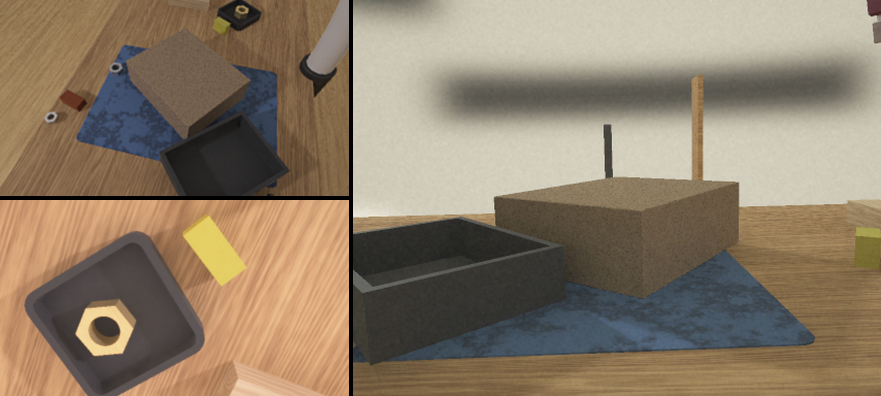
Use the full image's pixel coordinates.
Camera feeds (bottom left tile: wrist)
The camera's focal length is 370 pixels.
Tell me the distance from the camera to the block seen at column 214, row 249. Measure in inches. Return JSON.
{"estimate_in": 10.2}
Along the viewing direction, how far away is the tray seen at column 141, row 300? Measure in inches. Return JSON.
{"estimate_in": 11.8}
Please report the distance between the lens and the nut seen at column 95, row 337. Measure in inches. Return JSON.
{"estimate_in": 11.6}
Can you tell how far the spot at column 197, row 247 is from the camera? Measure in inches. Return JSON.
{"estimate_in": 10.2}
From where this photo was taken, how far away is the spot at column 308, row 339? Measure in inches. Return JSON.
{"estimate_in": 12.1}
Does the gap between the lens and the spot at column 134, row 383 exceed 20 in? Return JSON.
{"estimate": false}
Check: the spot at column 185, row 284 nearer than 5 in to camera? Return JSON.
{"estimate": false}
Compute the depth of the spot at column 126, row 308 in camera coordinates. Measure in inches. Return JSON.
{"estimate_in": 11.8}
